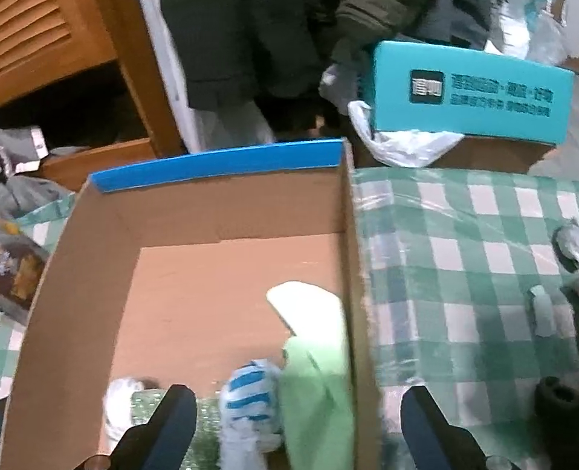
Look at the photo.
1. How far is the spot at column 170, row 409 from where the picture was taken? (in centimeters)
About 9.0 centimeters
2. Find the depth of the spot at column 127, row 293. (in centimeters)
About 34.2 centimeters
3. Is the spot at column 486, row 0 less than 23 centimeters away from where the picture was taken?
No
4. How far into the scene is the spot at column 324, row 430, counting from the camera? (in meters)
About 0.223 meters
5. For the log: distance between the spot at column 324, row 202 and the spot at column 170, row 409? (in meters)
About 0.245 meters
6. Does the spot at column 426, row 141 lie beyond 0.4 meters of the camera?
Yes
